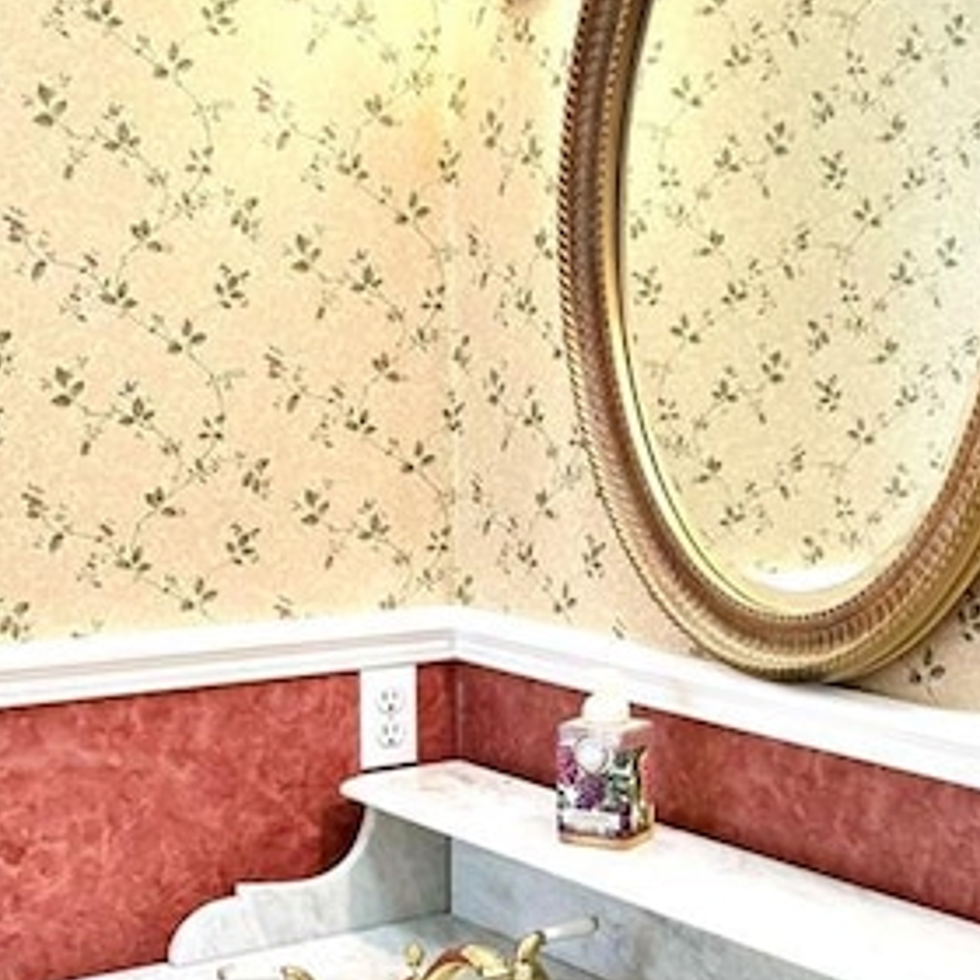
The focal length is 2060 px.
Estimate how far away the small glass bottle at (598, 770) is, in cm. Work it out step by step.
Opposite edges: (600, 692), (606, 847)
Actual size ≈ 14.6 cm
Size in the image = √((606 - 600)² + (847 - 692)²) = 155 px
Depth = focal length × actual size / size in the image = 2060 × 14.6 / 155 = 194.0 cm
